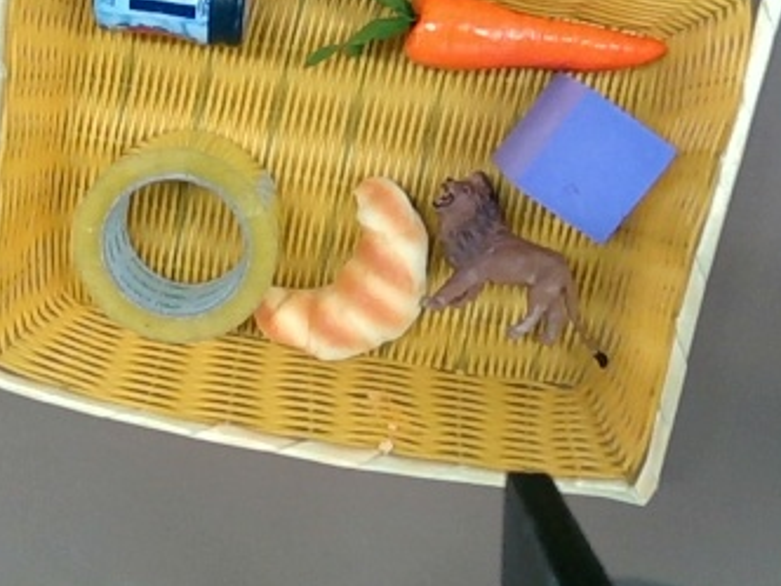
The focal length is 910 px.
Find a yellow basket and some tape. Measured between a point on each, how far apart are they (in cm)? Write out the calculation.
Yellow basket: at (452, 403), depth ≈ 52.8 cm
Tape: at (165, 309), depth ≈ 50.6 cm
Difference across the image ≈ 17.3 cm
Depth difference = 52.8 - 50.6 = 2.2 cm
Distance = √(difference across the image² + depth difference²) = √(17.3² + 2.2²) = 17.4 cm
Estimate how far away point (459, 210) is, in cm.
49.9
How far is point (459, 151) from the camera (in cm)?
52.0
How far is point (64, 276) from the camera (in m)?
0.552
